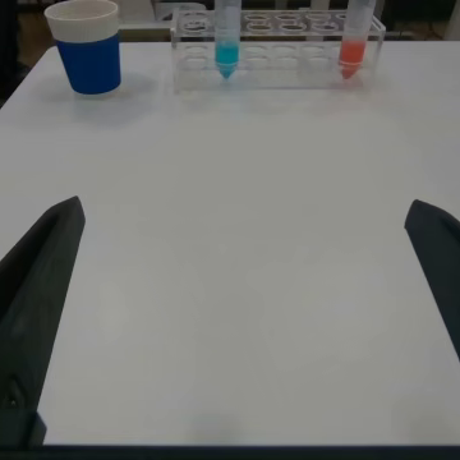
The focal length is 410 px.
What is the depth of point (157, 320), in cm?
26.2
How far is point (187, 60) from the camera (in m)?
0.54
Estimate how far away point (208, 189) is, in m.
0.36
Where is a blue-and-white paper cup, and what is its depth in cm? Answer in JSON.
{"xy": [84, 23], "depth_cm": 41.6}
